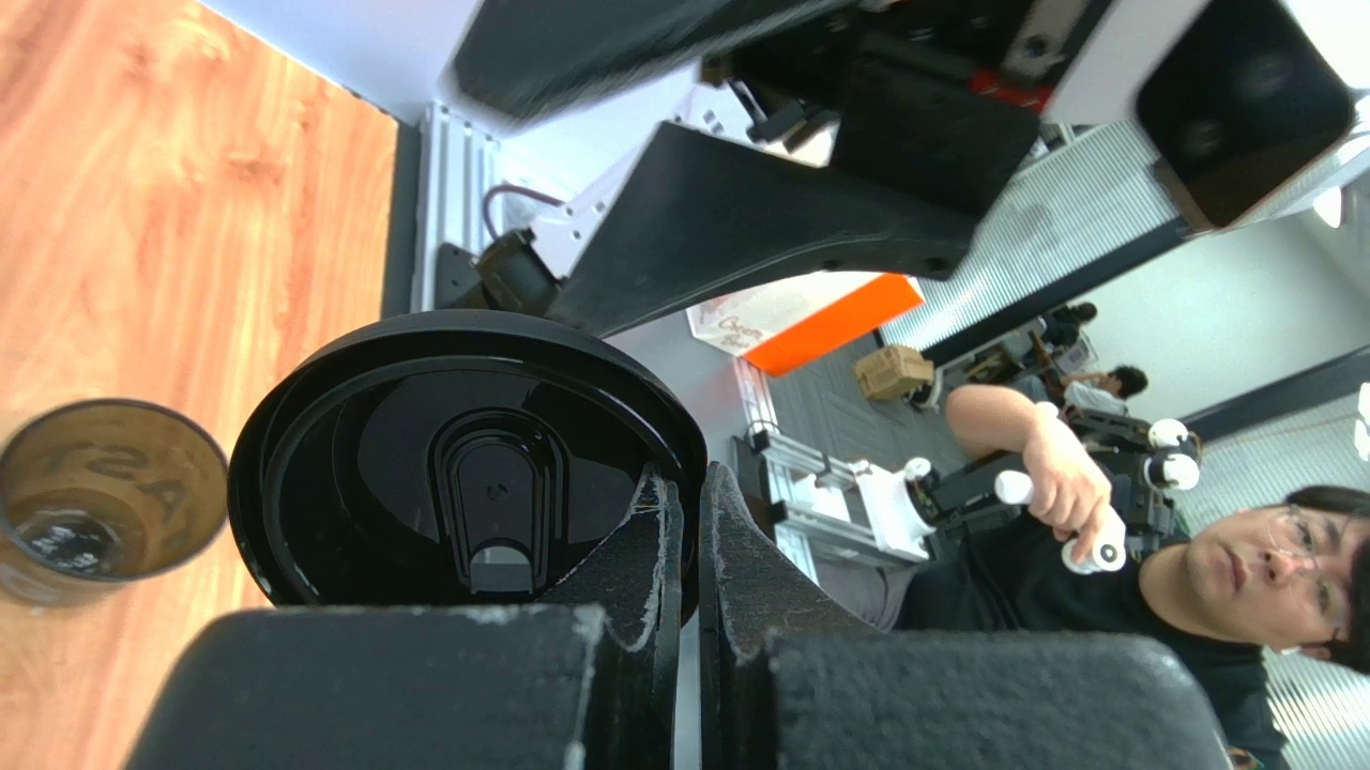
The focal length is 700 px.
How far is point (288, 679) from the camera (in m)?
0.031
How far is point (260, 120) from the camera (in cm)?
58.9
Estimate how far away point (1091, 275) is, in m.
4.220
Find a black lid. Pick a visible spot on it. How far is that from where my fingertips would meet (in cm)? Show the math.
Where the fingertips would meet: at (691, 480), depth ≈ 14.9 cm
Black lid: at (444, 452), depth ≈ 13.9 cm
Ahead = object depth - fingertip depth = 13.9 - 14.9 = -1.0 cm
Right of the fingertips ≈ -4.9 cm
Down from the fingertips ≈ -0.7 cm
Straight-line distance = sqrt(ahead^2 + right^2 + down^2) = sqrt((-1.0)^2 + (-4.9)^2 + (-0.7)^2) = 5.0 cm
